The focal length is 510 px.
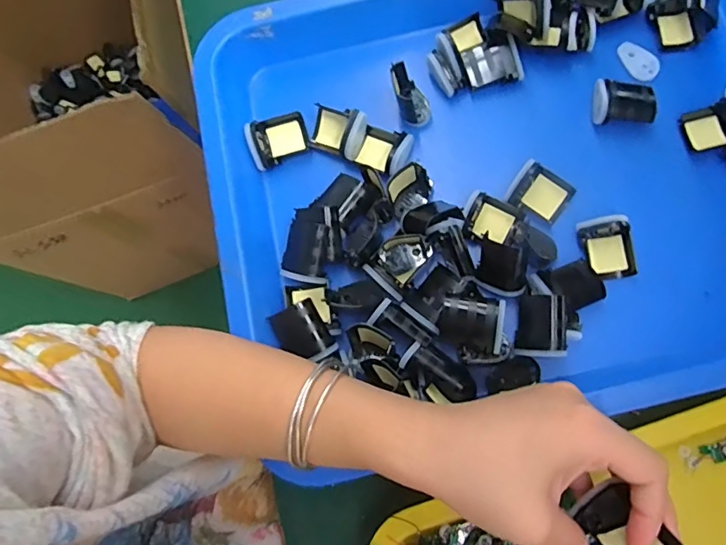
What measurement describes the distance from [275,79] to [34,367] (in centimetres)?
26.9

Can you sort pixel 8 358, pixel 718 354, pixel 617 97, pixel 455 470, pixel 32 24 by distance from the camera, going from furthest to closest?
pixel 32 24 > pixel 617 97 > pixel 718 354 > pixel 8 358 > pixel 455 470

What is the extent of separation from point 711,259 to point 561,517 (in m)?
0.229

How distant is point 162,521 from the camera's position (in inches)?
12.05

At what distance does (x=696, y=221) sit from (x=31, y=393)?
407 millimetres

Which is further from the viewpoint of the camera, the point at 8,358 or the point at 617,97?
the point at 617,97

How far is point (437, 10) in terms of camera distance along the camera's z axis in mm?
389

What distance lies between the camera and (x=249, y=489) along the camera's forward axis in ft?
1.302

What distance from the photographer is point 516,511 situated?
21.1 cm

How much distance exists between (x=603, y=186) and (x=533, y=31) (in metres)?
0.130

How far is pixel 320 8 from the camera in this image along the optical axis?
0.396 m

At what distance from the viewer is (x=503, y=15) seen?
378 mm

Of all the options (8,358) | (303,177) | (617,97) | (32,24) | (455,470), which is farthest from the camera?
(32,24)

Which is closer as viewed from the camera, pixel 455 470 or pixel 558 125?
pixel 455 470

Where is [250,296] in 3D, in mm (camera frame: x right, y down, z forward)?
(-71, 16, 358)

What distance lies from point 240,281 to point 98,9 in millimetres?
1064

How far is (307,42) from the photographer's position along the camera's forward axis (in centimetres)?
41.0

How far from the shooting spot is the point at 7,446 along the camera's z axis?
22.7 centimetres

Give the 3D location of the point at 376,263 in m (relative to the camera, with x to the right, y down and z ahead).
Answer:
(0.012, -0.007, 0.360)

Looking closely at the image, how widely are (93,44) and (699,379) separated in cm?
131.8

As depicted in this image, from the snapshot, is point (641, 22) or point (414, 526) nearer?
point (414, 526)

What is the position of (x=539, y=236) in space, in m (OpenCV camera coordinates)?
(0.128, -0.026, 0.350)

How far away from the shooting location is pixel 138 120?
2.201 feet
